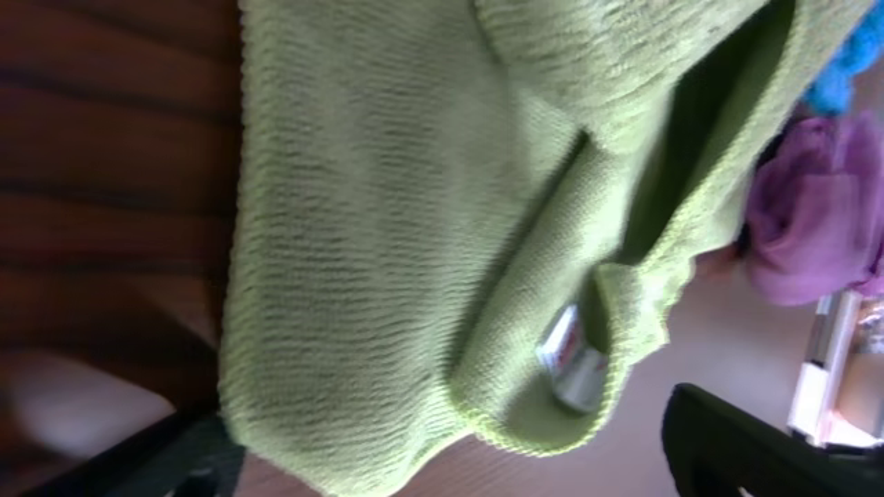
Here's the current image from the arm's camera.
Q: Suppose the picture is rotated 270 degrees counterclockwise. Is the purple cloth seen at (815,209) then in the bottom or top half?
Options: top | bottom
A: bottom
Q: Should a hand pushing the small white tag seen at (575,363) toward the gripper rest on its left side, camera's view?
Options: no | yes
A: no
